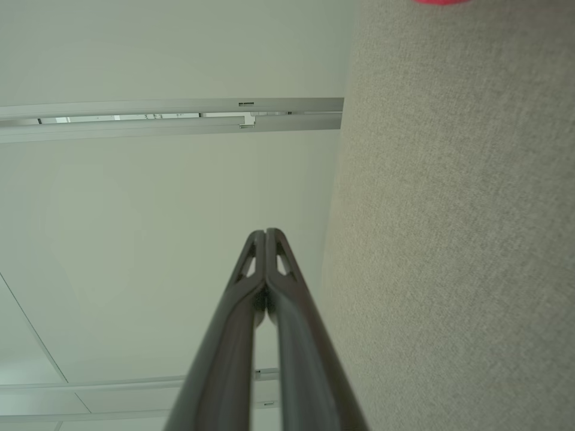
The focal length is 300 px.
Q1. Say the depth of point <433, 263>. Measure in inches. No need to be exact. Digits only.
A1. 8

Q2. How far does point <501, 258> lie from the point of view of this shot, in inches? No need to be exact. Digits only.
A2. 6

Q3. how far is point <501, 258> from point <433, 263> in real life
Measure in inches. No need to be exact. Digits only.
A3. 2

